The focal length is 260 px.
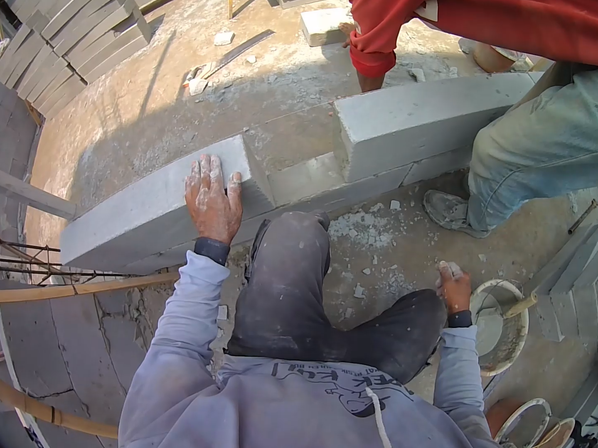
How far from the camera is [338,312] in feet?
2.457

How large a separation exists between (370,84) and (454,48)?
30.29 inches

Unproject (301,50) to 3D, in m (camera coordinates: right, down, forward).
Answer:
(-0.004, -0.744, 0.921)

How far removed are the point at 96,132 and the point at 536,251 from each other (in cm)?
208.1

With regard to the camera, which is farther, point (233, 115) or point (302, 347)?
point (233, 115)

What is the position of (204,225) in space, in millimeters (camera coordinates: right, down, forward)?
(-154, 3, 397)

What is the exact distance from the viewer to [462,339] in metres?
0.351

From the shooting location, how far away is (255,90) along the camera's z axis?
0.908m

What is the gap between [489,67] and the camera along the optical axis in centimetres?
73.9

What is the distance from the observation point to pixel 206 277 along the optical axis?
363 mm

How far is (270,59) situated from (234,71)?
163mm

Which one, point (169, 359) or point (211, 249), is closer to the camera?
point (169, 359)

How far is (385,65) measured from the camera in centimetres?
48.8

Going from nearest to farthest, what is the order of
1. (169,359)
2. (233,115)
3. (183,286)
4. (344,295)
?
1. (169,359)
2. (183,286)
3. (344,295)
4. (233,115)

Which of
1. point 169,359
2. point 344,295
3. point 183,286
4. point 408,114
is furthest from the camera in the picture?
point 344,295

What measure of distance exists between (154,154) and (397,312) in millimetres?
1023

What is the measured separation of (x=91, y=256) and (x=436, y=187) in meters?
1.104

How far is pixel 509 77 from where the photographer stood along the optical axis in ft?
1.271

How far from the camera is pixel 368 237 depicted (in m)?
0.784

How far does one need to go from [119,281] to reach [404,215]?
0.846 m

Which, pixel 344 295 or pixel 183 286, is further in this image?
pixel 344 295

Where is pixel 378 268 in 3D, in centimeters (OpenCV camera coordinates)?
(24.5, 13.9, 76.4)

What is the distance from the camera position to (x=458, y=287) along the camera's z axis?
40.8cm
